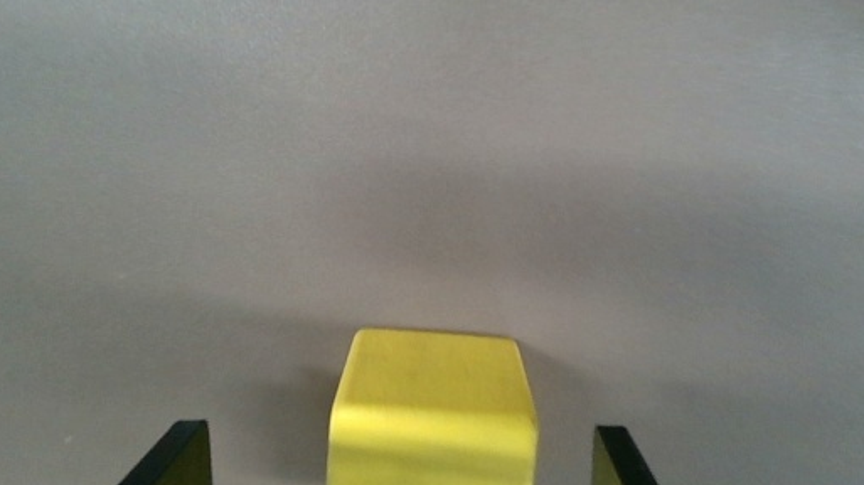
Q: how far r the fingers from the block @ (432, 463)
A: About 1.1cm straight-line.
